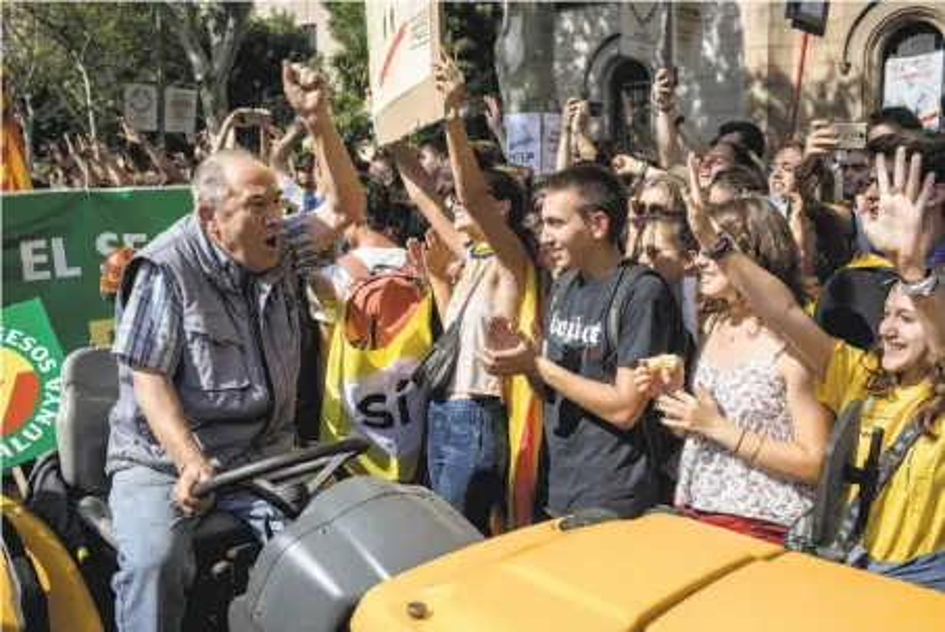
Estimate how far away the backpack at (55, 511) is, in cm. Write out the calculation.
Edge pixels: (36, 459), (76, 558)
Real size ≈ 33.9 cm
Size in the image = √((76 - 36)² + (558 - 459)²) = 107 px
Focal length ≈ 970 px
Depth = focal length × real size / size in the image = 970 × 33.9 / 107 = 307.3 cm
